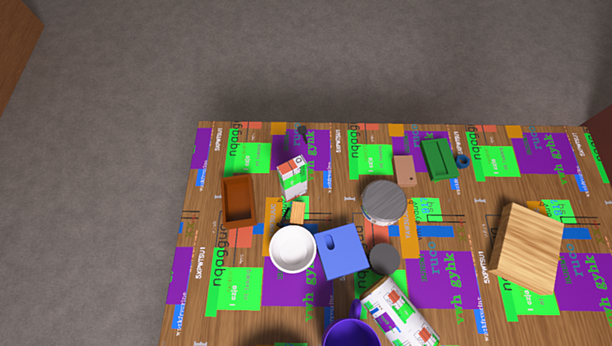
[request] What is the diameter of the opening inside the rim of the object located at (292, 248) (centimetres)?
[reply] 7.6cm
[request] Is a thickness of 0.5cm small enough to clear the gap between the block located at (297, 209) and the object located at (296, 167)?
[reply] Yep
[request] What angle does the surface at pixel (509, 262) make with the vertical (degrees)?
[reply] 90 degrees
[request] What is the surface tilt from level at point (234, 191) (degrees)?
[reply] 0 degrees
